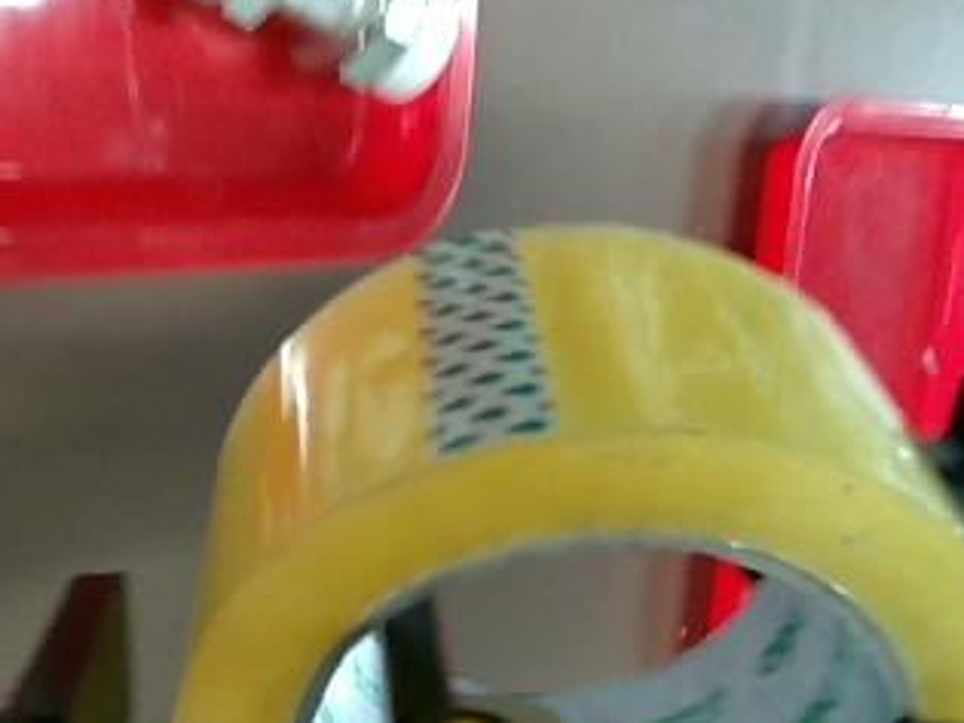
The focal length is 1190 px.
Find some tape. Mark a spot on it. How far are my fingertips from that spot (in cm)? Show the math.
Where the fingertips would meet: at (250, 639), depth ≈ 16.4 cm
Tape: at (543, 390), depth ≈ 12.4 cm
Forward = object depth − fingertip depth = 12.4 − 16.4 = -4.0 cm
Right of the fingertips ≈ 3.3 cm
Down from the fingertips ≈ -4.1 cm
Total distance = √(forward² + right² + down²) = √((-4.0)² + 3.3² + (-4.1)²) = 6.6 cm
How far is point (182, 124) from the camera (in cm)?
36.9
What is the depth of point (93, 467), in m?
0.37
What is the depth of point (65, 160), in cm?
34.7
